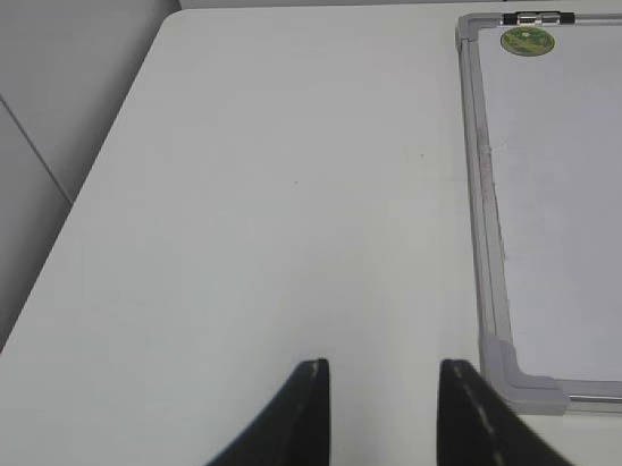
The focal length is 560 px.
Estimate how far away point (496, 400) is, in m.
0.10
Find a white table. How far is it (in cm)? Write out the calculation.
Position in the image: (285, 204)
Opposite edges: (42, 273), (472, 273)
Apparent size = 472 - 42 = 430 px
Actual size: about 33.4 cm
Distance = focal length * actual size / apparent size = 560 * 33.4 / 430 = 43.5 cm
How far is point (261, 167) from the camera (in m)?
0.51
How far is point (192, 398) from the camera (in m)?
0.37
